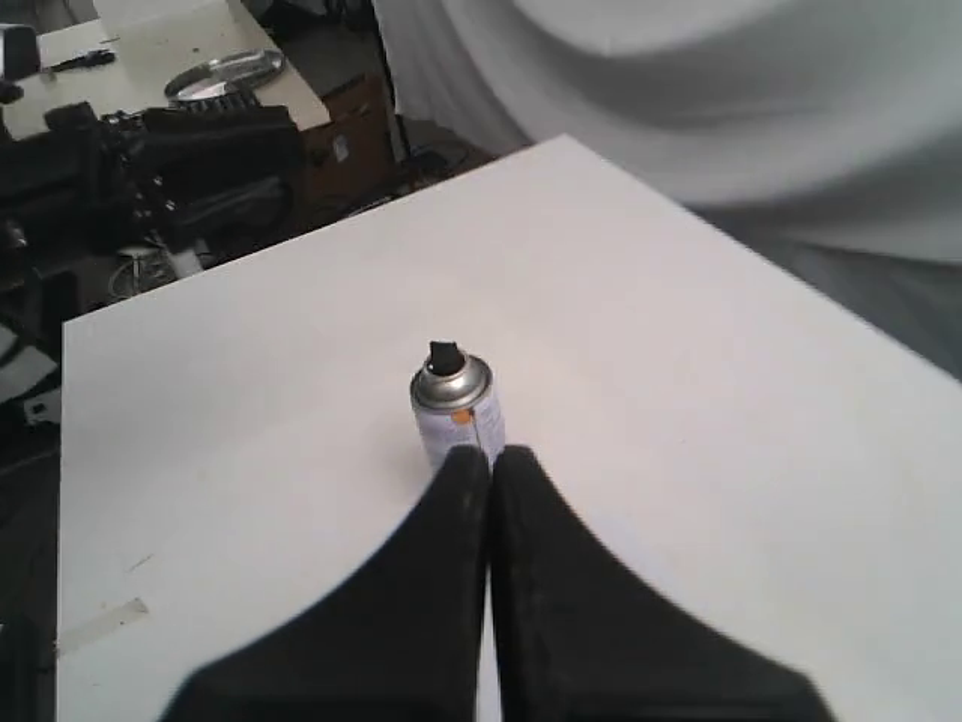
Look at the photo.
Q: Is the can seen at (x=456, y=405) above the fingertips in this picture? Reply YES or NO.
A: YES
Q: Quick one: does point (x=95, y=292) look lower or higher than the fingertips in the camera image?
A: higher
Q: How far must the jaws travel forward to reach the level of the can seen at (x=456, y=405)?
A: 0.350 m
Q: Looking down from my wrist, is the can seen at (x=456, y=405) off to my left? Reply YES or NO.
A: YES
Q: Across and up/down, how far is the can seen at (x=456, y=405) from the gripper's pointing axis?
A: left: 0.014 m; down: 0.147 m
